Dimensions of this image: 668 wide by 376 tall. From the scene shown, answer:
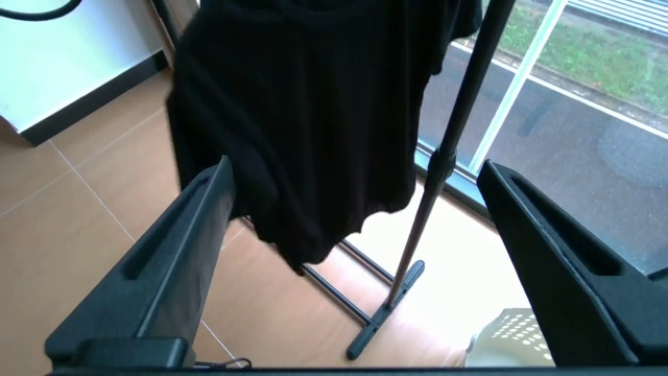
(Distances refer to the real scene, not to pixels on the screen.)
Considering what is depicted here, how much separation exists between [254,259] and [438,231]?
66.0 cm

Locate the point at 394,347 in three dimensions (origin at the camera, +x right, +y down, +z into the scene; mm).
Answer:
(188, 483, 1024)

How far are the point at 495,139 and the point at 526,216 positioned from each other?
3.953 feet

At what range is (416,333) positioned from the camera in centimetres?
104.1

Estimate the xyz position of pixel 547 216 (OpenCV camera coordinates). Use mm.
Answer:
(68, 9, 105)

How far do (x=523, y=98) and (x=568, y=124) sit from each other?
144mm

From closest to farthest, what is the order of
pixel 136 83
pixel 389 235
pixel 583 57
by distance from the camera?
pixel 583 57 → pixel 389 235 → pixel 136 83

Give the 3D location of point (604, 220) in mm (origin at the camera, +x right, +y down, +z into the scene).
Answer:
(917, 108, 1123)

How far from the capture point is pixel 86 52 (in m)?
1.48

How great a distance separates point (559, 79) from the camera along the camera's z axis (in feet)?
2.92

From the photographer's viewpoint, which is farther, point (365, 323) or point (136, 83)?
point (136, 83)

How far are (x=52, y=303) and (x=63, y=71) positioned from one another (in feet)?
3.24

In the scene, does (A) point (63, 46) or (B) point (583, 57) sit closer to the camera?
(B) point (583, 57)

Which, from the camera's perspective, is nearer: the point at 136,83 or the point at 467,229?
the point at 467,229

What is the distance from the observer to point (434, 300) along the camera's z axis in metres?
1.09

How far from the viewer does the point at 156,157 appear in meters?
1.41

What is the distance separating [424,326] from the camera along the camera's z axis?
1050mm

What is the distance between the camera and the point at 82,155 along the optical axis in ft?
4.68

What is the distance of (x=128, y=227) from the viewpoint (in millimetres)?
1251

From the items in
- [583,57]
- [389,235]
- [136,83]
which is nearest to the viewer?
[583,57]

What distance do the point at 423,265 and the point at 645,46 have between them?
2.614 feet

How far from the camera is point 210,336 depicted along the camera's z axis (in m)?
1.06

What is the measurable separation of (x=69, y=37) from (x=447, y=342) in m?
1.87
